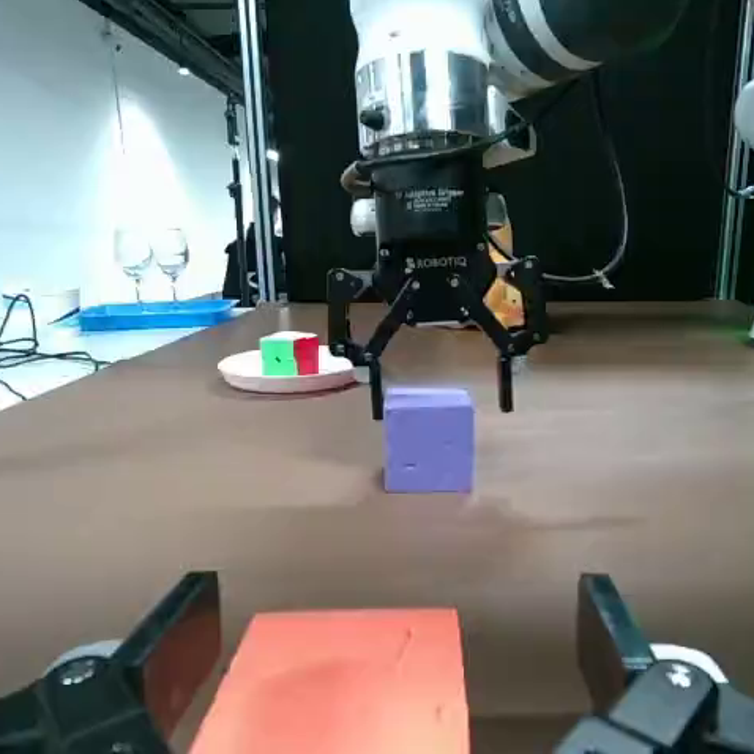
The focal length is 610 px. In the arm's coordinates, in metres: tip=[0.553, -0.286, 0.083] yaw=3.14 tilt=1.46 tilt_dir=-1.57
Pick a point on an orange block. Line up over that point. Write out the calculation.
Orange block: at (339, 677)
Going straight down, the gripper lands at: (406, 664)
Offset right in the picture ≈ -0.017 m
Offset up in the picture ≈ -0.004 m
Picture right, in the arm's axes = (cos(yaw), sin(yaw)) = (cos(3.14), sin(3.14)) = (-1.000, 0.002)
Picture up, in the arm's axes = (-sin(yaw), cos(yaw)) = (-0.002, -1.000)
Move = offset right * picture right + offset up * picture up = -0.017 * (-1.000, 0.002) + (-0.004) * (-0.002, -1.000) = (0.017, 0.004) m
Target = tip + move = (0.553, -0.286) + (0.017, 0.004) = (0.570, -0.282) m
Distance to move = sqrt(0.017^2 + 0.004^2) = 0.017 m
Lined up before moving (within 0.02 m)? 0.017 < 0.02, so yes
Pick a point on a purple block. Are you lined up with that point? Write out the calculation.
Purple block: at (429, 442)
Going straight down, the gripper lands at: (406, 664)
Offset right in the picture ≈ 0.000 m
Offset up in the picture ≈ 0.250 m
Picture right, in the arm's axes = (cos(yaw), sin(yaw)) = (cos(3.14), sin(3.14)) = (-1.000, 0.002)
Picture up, in the arm's axes = (-sin(yaw), cos(yaw)) = (-0.002, -1.000)
Move = offset right * picture right + offset up * picture up = 0.000 * (-1.000, 0.002) + 0.250 * (-0.002, -1.000) = (-0.001, -0.250) m
Target = tip + move = (0.553, -0.286) + (-0.001, -0.250) = (0.552, -0.536) m
Distance to move = sqrt((-0.001)^2 + (-0.250)^2) = 0.250 m
Lined up (within 0.02 m)? 0.250 >= 0.02, so no
